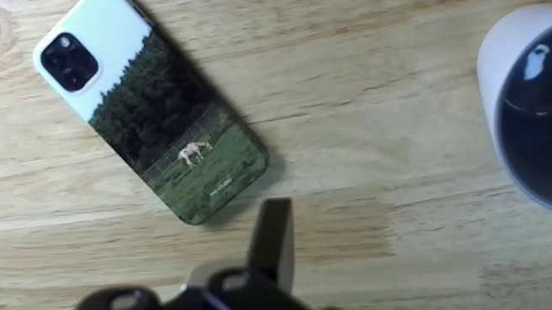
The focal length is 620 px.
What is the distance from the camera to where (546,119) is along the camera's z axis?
343mm

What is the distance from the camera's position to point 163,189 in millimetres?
407

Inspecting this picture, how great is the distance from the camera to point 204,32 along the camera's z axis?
0.381 meters

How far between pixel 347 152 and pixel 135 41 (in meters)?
0.144

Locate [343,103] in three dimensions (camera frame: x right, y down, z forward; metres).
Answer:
(0.042, -0.031, 0.376)

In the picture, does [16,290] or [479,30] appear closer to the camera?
[479,30]

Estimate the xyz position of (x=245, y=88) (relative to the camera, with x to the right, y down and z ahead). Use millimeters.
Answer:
(-18, -41, 386)

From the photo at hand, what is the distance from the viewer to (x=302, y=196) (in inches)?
15.76

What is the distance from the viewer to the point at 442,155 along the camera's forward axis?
37.4cm

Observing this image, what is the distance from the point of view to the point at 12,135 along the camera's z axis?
428mm

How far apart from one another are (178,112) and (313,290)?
0.148m

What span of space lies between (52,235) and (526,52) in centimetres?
34.3

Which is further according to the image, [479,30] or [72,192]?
[72,192]

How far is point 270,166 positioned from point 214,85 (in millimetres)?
61

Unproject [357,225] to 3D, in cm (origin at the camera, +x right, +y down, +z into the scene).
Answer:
(5.3, 4.6, 39.9)

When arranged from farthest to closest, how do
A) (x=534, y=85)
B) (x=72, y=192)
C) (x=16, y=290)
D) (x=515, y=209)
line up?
(x=16, y=290) → (x=72, y=192) → (x=515, y=209) → (x=534, y=85)

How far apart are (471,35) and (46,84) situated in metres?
0.265

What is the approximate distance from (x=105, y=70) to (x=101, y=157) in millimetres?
61

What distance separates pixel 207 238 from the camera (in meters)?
0.423

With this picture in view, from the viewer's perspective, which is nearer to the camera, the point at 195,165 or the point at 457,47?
the point at 457,47

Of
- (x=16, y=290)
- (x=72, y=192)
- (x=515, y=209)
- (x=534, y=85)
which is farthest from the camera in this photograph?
(x=16, y=290)

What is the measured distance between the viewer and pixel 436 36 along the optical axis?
353 millimetres

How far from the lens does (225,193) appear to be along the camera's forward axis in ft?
1.311
